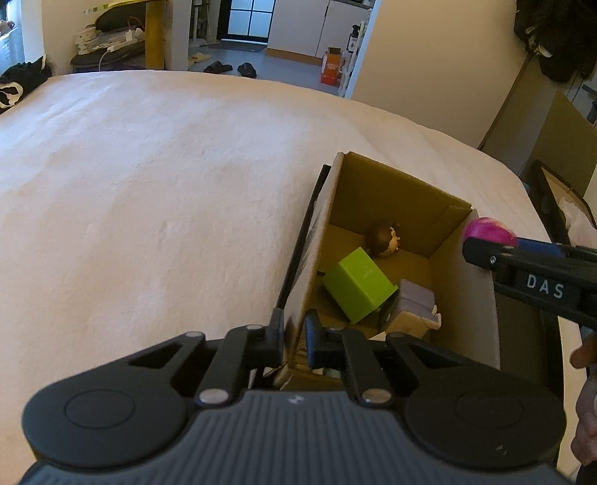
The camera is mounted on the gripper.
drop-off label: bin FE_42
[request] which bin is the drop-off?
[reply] The drop-off is bin FE_42.
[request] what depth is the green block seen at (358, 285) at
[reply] 20.7 cm
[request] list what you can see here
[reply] An open cardboard box, a green block, a greyish-purple block, a shiny brown round object, a pink object, two black grippers, part of a hand, slippers and an orange-red box in the background.
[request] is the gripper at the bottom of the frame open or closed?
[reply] It's mostly closed, with just a narrow gap between the fingers.
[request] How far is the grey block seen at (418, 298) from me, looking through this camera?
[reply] 21.3 cm
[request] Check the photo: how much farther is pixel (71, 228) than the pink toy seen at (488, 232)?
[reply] 8.4 cm
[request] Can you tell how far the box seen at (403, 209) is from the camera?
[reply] 26.1 cm
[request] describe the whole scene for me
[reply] A cardboard box holding a few small objects sits on a broad surface with a pale cover, with a black gripper in the foreground. A second black gripper marked DAS reaches in from the right with a pink object at its tip, and a hand is partly visible below it. Behind is a room with slippers on the floor and white cabinets.
